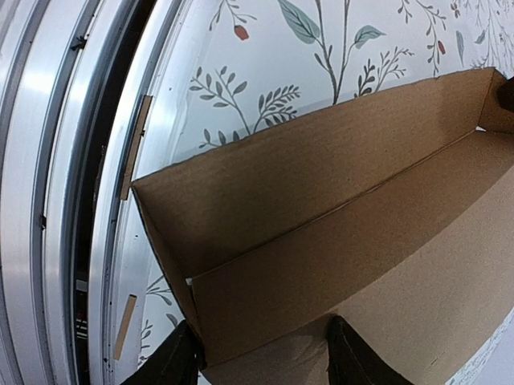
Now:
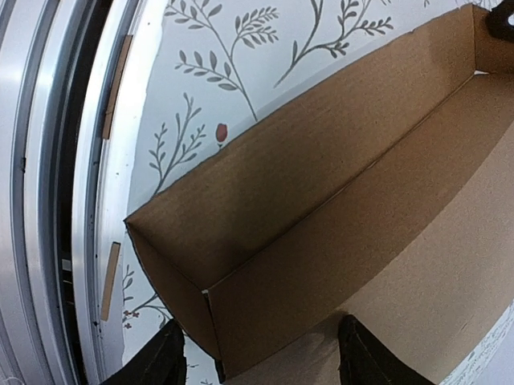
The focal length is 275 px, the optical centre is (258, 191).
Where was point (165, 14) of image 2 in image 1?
[190, 87]
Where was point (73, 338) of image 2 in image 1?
[83, 371]
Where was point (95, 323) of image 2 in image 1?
[106, 360]
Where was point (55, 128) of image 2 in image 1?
[75, 191]
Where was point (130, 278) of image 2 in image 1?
[147, 329]
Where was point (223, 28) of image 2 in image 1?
[247, 107]
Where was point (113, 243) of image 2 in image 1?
[130, 295]
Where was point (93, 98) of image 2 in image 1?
[114, 163]
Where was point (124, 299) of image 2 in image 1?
[140, 345]
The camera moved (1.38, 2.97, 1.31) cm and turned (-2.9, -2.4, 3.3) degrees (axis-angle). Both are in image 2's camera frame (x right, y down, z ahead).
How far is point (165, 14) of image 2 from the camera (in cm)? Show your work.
Match in image 1: (190, 87)
Lens distortion: too large to triangulate
Depth by eye ≈ 10.2 cm
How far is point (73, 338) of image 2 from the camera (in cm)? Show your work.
Match in image 1: (83, 371)
Lens distortion: too large to triangulate
Depth by eye ≈ 14.3 cm
